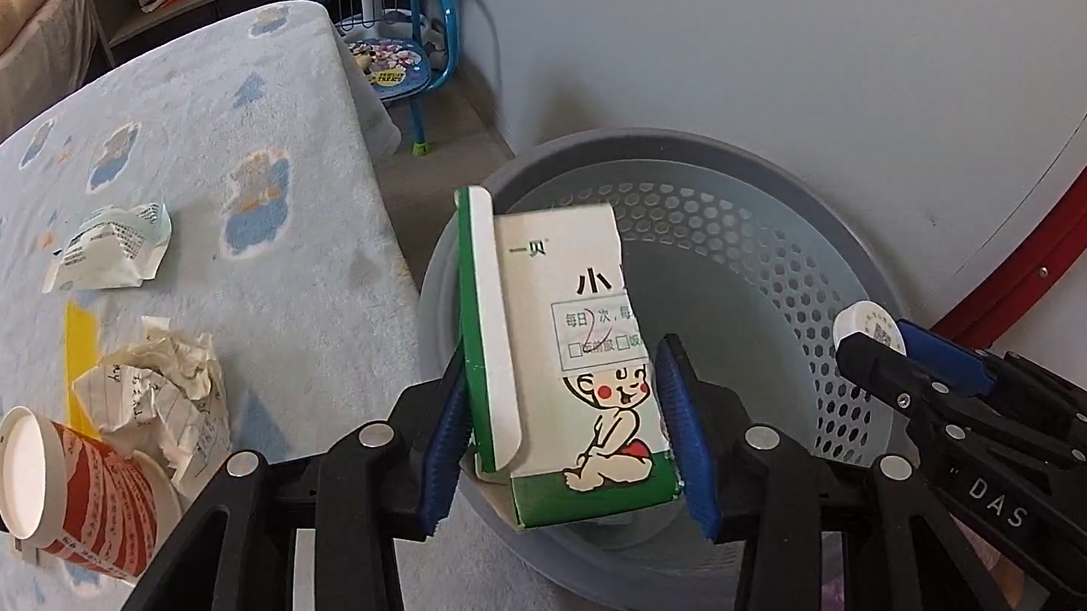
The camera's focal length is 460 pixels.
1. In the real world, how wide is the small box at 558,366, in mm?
43 millimetres
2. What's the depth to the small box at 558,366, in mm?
107 millimetres
